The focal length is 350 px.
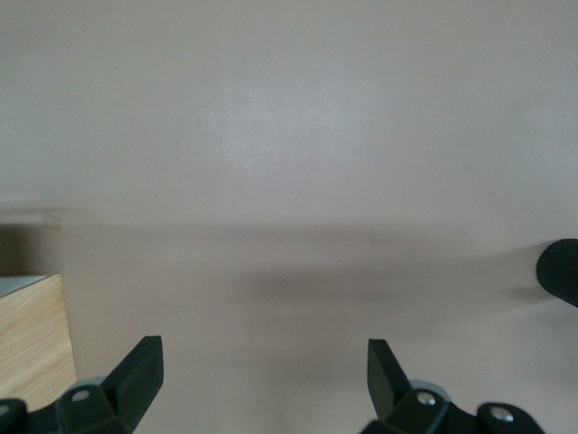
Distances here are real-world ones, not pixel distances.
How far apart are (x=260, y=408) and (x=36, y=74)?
633mm

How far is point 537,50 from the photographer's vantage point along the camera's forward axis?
1.638 ft

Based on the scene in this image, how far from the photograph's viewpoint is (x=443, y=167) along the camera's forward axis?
1.725 feet

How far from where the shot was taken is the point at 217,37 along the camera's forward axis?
1.656ft

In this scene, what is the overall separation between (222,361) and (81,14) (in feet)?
1.876

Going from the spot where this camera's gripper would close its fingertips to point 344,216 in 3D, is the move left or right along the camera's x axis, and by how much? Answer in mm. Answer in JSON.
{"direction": "right", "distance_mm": 93}

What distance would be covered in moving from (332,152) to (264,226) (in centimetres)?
15.4

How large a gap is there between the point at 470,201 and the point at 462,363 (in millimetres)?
267

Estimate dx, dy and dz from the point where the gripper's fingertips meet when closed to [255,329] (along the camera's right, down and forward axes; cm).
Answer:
(-4.8, 12.1, 40.4)

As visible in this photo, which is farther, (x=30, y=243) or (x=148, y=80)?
(x=30, y=243)

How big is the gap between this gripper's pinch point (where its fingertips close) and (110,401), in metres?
0.071

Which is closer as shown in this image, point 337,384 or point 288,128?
point 288,128

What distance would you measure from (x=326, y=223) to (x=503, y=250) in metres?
0.280

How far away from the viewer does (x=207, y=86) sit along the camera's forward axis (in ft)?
1.689

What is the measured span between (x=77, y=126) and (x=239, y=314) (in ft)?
1.259

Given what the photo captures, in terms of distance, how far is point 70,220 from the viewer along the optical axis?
548 mm

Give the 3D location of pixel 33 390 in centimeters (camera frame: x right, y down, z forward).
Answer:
(-36.9, 24.6, 49.7)

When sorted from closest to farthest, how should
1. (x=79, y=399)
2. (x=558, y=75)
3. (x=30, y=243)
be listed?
(x=79, y=399) → (x=558, y=75) → (x=30, y=243)

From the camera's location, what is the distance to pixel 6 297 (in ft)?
1.510

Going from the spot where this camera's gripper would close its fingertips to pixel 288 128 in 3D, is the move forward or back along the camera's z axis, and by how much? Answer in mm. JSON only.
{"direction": "forward", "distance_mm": 358}

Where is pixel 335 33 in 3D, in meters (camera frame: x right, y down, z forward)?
(0.064, -0.266, 0.501)

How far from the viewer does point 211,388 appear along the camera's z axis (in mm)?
585

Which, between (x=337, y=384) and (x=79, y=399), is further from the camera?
(x=337, y=384)

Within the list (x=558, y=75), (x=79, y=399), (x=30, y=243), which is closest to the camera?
(x=79, y=399)

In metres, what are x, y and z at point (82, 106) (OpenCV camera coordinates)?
(-0.315, -0.169, 0.523)

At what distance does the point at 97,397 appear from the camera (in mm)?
104

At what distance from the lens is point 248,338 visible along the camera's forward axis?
1.872 feet
